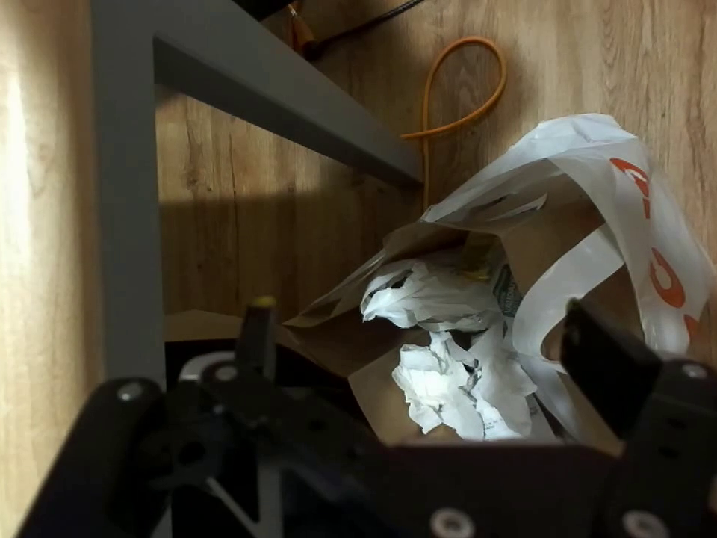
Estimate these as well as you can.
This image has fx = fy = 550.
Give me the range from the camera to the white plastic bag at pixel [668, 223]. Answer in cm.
57.8 centimeters

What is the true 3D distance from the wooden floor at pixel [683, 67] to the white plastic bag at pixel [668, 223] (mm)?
369 millimeters

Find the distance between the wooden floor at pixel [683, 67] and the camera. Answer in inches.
32.1 inches

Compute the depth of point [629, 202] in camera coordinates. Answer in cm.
42.2 centimeters

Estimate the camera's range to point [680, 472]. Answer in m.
0.084 meters

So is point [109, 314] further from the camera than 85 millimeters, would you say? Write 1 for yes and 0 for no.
1

